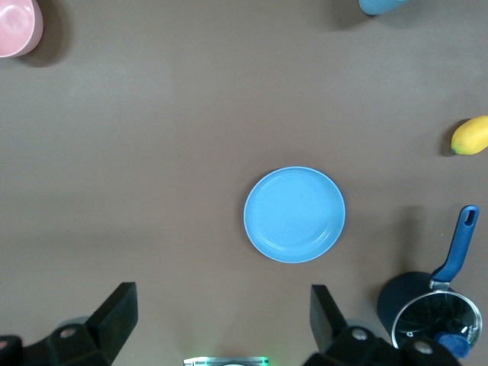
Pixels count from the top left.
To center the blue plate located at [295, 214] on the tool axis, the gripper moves 11.4 centimetres to the right and 5.1 centimetres down.
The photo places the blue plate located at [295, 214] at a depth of 59.4 centimetres.
